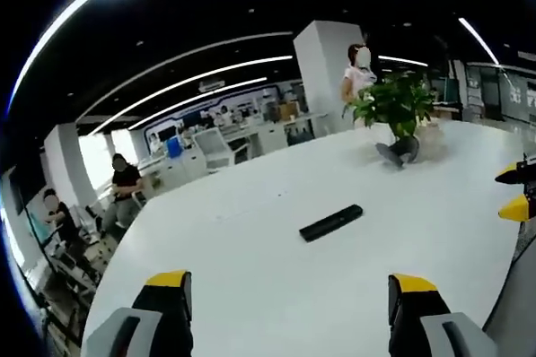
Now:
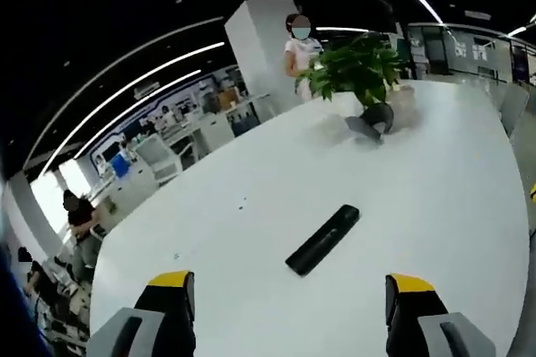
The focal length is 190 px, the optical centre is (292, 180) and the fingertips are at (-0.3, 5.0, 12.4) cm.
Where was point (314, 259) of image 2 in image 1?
[321, 233]
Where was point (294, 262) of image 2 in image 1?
[304, 232]
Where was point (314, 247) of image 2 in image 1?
[323, 226]
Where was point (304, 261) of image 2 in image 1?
[313, 233]
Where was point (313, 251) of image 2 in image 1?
[321, 228]
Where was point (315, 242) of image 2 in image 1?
[324, 223]
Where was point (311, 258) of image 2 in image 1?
[318, 232]
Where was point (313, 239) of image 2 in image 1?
[324, 221]
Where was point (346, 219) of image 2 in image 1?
[352, 213]
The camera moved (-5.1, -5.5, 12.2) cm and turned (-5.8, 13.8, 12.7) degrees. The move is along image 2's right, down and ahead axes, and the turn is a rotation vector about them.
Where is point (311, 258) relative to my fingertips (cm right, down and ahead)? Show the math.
In image 1: (318, 232)
Lens distortion: too large to triangulate
Depth ≈ 27.1 cm
Right of the camera ≈ 2.8 cm
Down from the camera ≈ 11.9 cm
Offset = (right, down, depth) − fingertips = (2.8, 11.9, 27.1) − (-0.3, 5.0, 12.4) = (3.1, 6.9, 14.7) cm
If I closed now, would that point be between the fingertips? no
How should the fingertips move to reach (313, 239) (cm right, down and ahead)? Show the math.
In image 1: (324, 221)
Lens distortion: small
Without the rotation = (324, 221) rotated by (5.8, -13.8, -12.7) degrees = (284, 198)
Parallax in y = 198 − 239 = -41 px
Pixels from centre = 198 − 180 = 18 px
Depth = (focal length × move down − pixels from centre × move ahead) / parallax = (190 × (-5.5) − 18 × 12.2) / (-41) = (-1045 − 219.6) / (-41) = -1264.6 / (-41) = 30.8 cm
Right of the camera ≈ 3.5 cm
Down from the camera ≈ 10.0 cm
Offset = (right, down, depth) − fingertips = (3.5, 10.0, 30.8) − (-0.3, 5.0, 12.4) = (3.8, 5.0, 18.4) cm
If I closed now, would that point be between the fingertips? no
